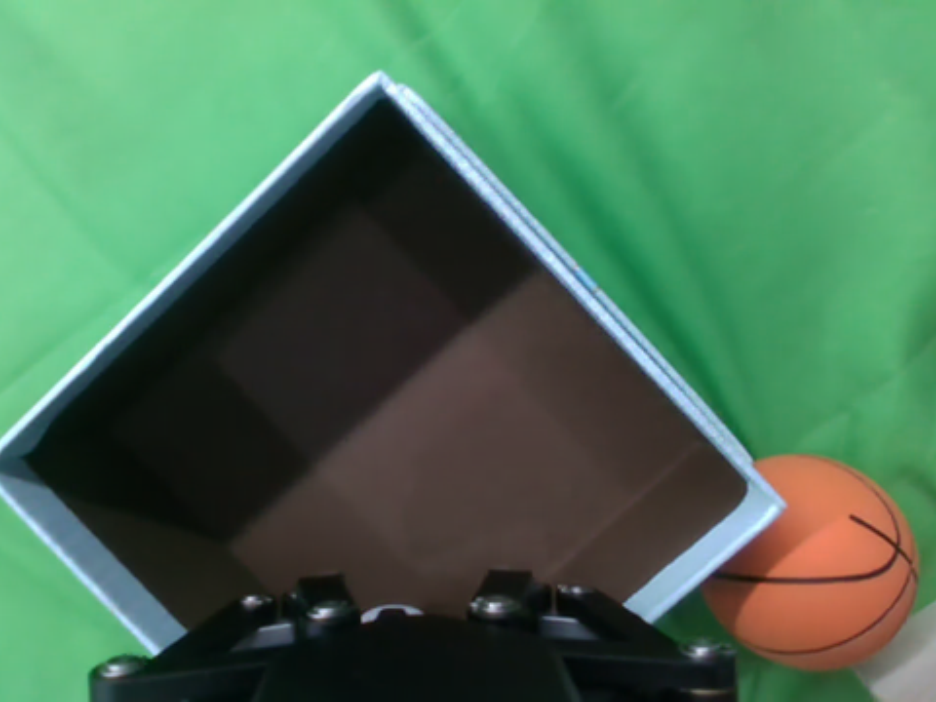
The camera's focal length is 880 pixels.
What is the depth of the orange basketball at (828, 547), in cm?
23.6
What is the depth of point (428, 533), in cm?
29.3
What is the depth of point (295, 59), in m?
0.293
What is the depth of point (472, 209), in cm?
28.6
